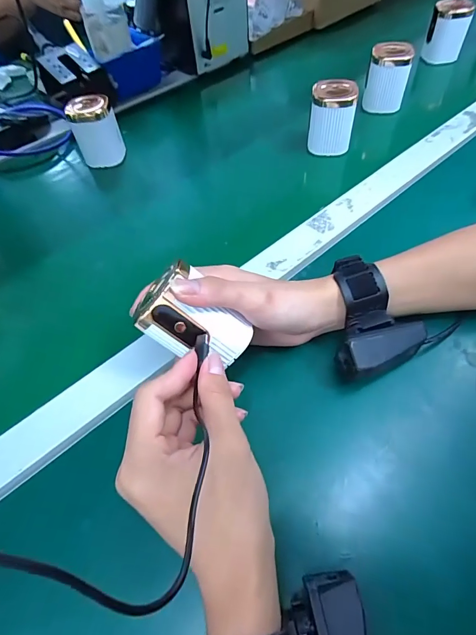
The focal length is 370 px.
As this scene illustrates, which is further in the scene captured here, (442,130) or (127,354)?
(442,130)

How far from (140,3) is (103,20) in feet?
0.252

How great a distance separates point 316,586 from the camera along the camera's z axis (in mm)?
197

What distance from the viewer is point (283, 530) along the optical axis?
260mm

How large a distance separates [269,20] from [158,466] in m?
0.794

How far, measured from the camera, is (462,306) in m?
0.315

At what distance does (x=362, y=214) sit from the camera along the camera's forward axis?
41.5cm

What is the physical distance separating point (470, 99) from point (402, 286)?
63.9 centimetres

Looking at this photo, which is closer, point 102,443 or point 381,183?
point 102,443

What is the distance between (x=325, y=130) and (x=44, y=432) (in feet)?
1.494

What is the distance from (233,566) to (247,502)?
1.13 inches

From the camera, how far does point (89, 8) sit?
1.729 feet

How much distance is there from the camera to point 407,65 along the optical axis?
1.590 feet

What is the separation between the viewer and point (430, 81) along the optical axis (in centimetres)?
63.8

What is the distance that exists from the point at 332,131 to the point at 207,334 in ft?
1.164

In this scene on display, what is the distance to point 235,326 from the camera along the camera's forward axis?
0.262 metres

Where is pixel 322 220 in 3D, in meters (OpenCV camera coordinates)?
(0.094, -0.108, 0.409)

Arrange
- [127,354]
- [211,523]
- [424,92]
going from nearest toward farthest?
[211,523] < [127,354] < [424,92]

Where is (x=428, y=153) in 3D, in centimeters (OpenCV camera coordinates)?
(24.6, -21.2, 47.3)

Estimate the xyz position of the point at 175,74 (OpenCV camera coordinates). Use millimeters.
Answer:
(-108, -420, 636)

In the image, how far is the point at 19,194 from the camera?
0.577 metres

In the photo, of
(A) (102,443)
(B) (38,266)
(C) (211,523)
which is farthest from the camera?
(B) (38,266)

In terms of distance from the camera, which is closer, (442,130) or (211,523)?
(211,523)
